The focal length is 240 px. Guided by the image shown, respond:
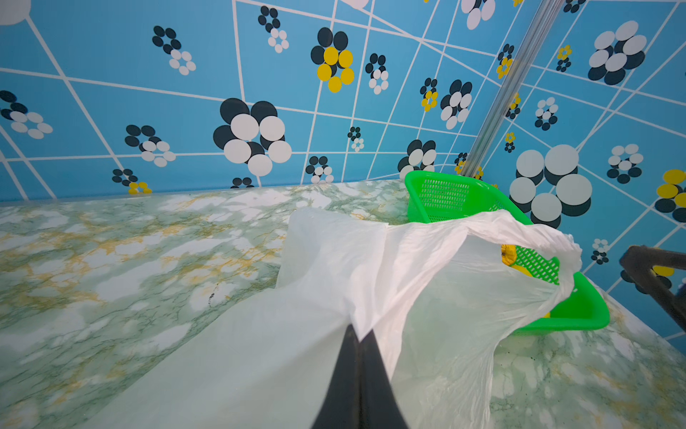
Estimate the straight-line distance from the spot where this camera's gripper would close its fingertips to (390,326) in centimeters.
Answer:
2.2

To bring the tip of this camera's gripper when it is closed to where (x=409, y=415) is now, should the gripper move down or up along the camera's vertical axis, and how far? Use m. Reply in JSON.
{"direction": "down", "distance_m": 0.178}

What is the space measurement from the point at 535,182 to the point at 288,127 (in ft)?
2.344

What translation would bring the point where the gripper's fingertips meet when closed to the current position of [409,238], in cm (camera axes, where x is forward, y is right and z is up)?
(5.3, 3.3, 2.9)

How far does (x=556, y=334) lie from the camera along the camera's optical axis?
0.429 m

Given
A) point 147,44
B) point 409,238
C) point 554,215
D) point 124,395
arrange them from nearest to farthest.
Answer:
1. point 409,238
2. point 124,395
3. point 147,44
4. point 554,215

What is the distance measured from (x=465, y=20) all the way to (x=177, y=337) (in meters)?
0.804

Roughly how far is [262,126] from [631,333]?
847 mm

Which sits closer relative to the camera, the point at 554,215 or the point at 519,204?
the point at 554,215

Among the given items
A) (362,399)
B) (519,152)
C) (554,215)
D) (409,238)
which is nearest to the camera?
(362,399)

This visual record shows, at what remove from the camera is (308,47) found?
19.23 inches

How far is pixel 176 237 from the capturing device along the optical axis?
0.418 m

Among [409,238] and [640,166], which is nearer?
[409,238]

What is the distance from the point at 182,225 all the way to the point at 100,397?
248 mm

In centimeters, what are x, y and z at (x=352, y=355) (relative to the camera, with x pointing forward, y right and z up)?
(7.5, -0.2, -4.6)

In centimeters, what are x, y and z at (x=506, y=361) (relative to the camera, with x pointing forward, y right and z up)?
(37.1, 23.0, -23.6)

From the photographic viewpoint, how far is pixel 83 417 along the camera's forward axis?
0.786 ft

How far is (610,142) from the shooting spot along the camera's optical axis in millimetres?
569

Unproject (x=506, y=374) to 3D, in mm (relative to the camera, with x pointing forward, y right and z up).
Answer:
(357, 221, -244)

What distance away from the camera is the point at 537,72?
27.14 inches

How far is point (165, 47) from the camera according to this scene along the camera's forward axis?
402mm

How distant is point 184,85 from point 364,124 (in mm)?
390

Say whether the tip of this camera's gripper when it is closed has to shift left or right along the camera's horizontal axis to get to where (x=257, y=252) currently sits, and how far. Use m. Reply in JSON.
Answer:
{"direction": "left", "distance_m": 0.178}

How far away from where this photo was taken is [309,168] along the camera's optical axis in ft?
2.105

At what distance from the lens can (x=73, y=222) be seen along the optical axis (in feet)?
1.311

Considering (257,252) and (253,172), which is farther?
(253,172)

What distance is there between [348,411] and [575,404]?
482 millimetres
